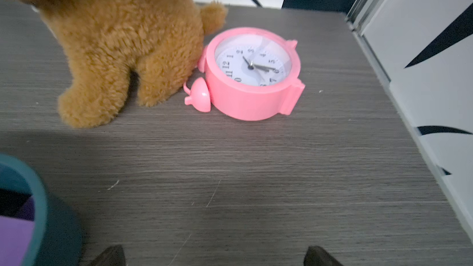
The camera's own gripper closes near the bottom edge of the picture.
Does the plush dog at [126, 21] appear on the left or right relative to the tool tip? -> Left.
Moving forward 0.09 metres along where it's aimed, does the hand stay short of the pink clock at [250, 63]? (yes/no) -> Yes.
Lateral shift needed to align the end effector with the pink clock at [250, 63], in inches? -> Right by 1.3 inches.
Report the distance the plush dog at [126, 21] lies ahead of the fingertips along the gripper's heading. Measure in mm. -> Approximately 122 millimetres.
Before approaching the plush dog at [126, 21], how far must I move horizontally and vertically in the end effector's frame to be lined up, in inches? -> Left by 3.1 inches, then up by 4.0 inches.
